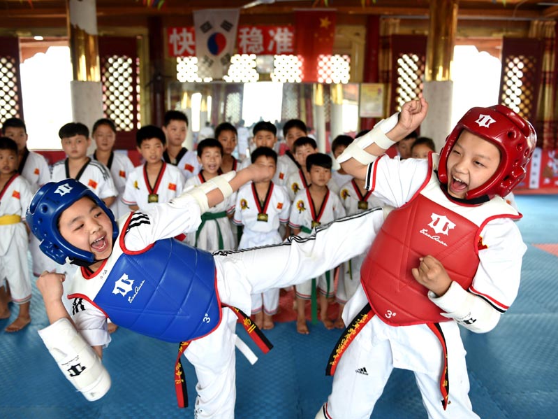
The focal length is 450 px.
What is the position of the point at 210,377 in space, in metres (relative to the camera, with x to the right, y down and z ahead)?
(-0.31, 0.75, 2.01)

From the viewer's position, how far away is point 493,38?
34.0 ft

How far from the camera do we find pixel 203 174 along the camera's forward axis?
3.62 m

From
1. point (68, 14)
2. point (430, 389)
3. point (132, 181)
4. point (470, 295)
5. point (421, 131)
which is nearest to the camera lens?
point (470, 295)

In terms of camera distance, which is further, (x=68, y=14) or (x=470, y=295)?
(x=68, y=14)

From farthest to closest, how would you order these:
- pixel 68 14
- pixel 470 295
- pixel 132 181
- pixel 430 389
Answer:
pixel 68 14 > pixel 132 181 > pixel 430 389 > pixel 470 295

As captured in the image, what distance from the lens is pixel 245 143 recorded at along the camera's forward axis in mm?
8671

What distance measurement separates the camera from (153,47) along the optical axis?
9.34 m

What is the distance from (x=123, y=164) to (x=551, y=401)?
3729 millimetres

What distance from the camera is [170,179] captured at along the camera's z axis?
3.64m

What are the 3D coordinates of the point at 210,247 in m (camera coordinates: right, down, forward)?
(-0.55, 0.31, 3.61)

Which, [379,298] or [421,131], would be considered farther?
[421,131]

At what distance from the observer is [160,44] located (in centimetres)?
935

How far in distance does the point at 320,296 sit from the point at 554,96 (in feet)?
30.4

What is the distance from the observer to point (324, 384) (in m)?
2.80

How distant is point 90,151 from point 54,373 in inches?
204

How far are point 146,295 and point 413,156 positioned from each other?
2.65 meters

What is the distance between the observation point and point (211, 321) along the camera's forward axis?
194cm

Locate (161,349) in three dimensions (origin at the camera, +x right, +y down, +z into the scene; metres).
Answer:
(-0.86, 1.02, 3.26)

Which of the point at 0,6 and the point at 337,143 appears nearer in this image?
the point at 337,143

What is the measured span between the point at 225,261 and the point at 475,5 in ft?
32.6

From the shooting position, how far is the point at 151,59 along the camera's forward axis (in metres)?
9.41

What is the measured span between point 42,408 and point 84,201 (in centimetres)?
154
